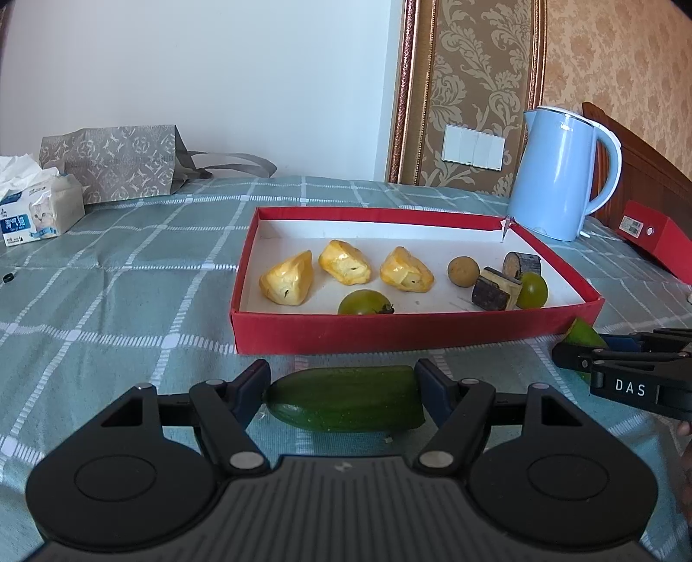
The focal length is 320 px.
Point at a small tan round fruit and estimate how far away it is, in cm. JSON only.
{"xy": [462, 270], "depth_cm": 28.2}
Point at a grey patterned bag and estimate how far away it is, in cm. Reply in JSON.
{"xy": [116, 162], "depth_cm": 41.1}
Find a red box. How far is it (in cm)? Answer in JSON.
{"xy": [289, 332], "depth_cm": 18.6}
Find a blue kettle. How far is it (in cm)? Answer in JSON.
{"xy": [549, 199], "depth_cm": 46.9}
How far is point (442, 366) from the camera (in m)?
0.202
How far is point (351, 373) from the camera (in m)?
0.136
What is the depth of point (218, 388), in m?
0.098
